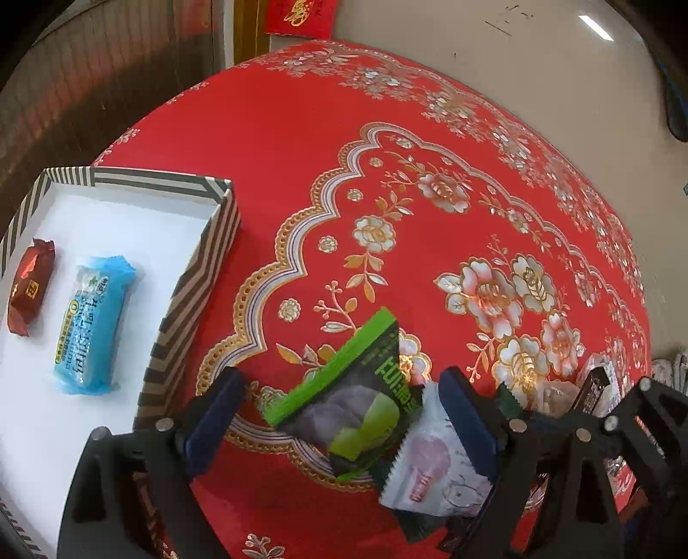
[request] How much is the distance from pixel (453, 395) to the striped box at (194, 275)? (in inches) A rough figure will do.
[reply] about 5 inches
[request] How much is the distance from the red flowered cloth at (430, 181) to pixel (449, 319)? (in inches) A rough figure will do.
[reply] about 5 inches
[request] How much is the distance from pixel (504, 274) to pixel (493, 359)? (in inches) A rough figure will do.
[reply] about 3 inches
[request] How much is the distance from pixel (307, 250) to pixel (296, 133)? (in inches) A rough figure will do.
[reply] about 5 inches
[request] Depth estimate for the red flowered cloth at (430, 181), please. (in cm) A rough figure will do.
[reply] about 19 centimetres
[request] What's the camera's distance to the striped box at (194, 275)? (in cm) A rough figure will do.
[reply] about 10 centimetres
